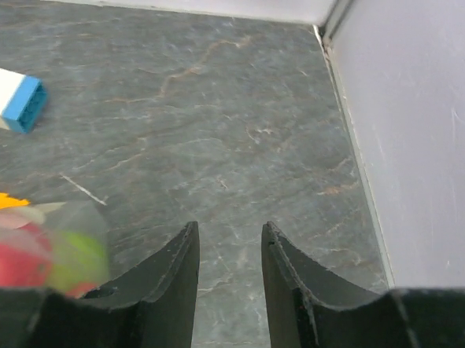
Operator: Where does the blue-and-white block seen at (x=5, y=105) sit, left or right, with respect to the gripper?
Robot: Looks like left.
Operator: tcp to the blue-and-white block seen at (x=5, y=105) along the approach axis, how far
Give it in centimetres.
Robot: 24.6 cm.
